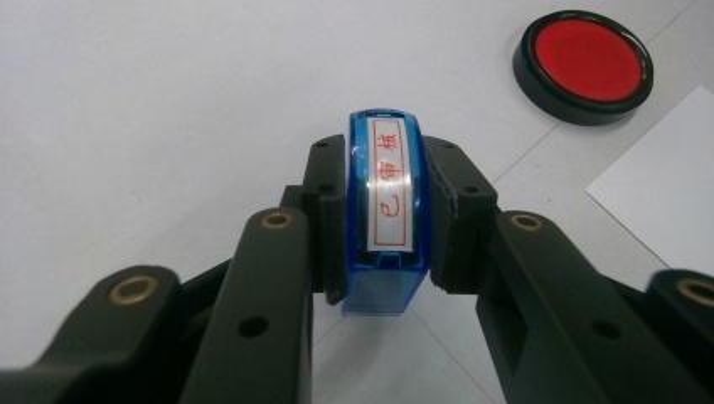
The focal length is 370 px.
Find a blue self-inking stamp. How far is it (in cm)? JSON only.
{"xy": [388, 186], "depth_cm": 9.8}
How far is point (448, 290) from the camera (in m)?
0.094
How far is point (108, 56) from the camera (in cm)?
18.4
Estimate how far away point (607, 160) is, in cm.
17.7
